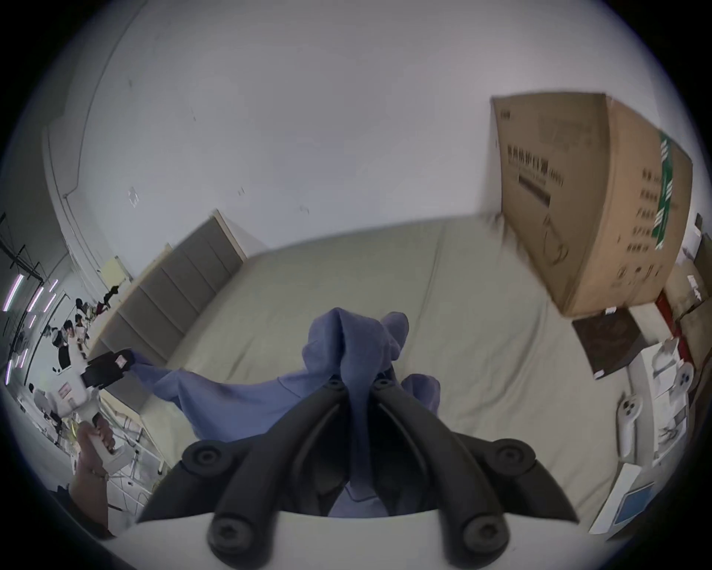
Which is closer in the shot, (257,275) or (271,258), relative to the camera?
(257,275)

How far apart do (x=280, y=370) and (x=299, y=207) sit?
79.6cm

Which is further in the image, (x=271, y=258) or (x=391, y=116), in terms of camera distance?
(x=271, y=258)

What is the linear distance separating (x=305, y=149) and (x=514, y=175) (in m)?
0.85

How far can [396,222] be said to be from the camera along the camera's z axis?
949mm

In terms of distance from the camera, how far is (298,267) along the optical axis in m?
0.91

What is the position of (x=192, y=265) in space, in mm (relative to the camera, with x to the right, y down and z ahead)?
(-886, -107, 915)

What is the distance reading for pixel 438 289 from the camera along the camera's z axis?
1.840 feet

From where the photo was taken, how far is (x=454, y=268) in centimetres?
60.2

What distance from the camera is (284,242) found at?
1.17 meters

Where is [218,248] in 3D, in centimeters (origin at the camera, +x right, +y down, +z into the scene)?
(-83.2, -22.1, 108.7)

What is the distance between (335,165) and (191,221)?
119.2 centimetres

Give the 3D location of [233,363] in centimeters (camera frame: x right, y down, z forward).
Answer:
(-39.7, 25.3, 58.1)

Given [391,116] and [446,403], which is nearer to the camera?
[446,403]

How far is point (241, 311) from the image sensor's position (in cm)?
80.3

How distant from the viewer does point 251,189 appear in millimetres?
970

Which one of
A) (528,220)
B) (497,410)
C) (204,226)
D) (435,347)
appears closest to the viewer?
(497,410)

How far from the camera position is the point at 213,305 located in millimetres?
944

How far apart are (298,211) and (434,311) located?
0.83 metres

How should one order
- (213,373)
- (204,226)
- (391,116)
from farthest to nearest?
(204,226) > (391,116) > (213,373)

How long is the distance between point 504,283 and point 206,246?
139.6 cm

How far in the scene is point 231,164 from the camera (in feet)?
2.88

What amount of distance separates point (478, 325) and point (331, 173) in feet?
2.71
